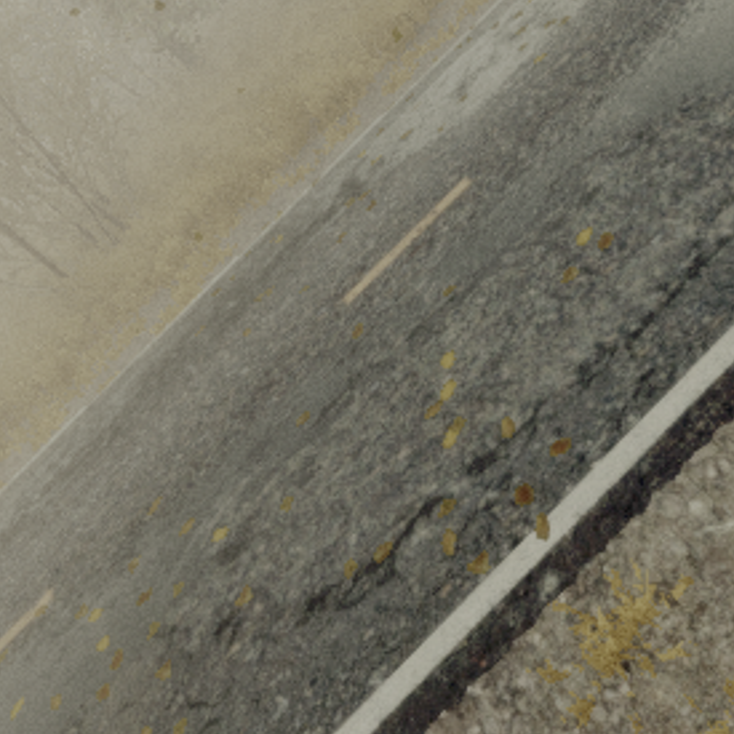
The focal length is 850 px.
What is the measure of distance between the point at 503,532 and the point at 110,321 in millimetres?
9902

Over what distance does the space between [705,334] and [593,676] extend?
184 cm

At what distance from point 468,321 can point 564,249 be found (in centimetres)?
84

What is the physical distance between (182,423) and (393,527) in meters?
3.64

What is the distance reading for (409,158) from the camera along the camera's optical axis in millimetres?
8692

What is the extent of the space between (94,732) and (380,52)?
1049cm

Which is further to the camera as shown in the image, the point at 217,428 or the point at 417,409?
the point at 217,428

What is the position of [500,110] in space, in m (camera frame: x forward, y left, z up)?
(7.84, -1.29, 2.42)

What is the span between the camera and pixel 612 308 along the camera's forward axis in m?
4.97

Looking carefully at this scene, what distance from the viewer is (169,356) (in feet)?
32.7

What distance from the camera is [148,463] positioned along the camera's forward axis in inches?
324

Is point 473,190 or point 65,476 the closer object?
point 473,190

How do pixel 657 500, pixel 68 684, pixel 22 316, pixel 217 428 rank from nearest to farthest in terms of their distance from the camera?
pixel 657 500, pixel 68 684, pixel 217 428, pixel 22 316

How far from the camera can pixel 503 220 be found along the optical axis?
21.3 ft

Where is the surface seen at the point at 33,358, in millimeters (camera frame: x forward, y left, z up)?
(13862, 4859, 162)

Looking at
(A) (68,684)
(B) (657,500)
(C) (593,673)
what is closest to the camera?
(C) (593,673)

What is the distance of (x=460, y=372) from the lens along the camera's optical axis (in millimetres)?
5647

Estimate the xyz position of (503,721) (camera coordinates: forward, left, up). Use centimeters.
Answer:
(399, -66, -165)

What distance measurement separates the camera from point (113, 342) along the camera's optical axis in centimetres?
1274

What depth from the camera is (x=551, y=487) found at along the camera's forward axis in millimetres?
4485

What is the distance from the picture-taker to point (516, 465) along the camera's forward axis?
4.76 metres

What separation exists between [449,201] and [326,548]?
10.8 feet
